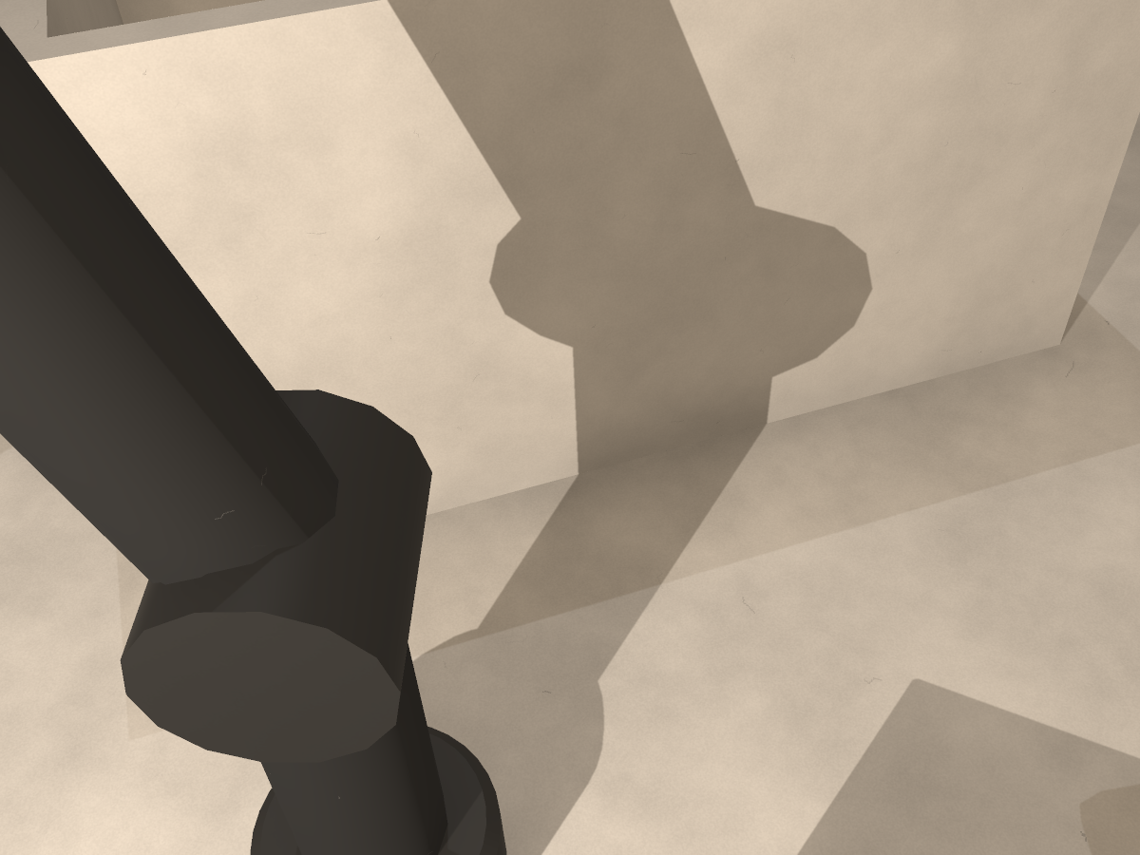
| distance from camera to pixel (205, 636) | 22.7 centimetres |
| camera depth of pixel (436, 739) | 36.9 centimetres |
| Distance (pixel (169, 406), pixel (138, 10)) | 46.0 centimetres |
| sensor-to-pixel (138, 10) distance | 58.9 centimetres |
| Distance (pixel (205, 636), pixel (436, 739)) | 15.7 centimetres |
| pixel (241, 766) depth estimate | 40.4 centimetres |
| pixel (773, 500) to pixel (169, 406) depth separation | 27.6 centimetres |
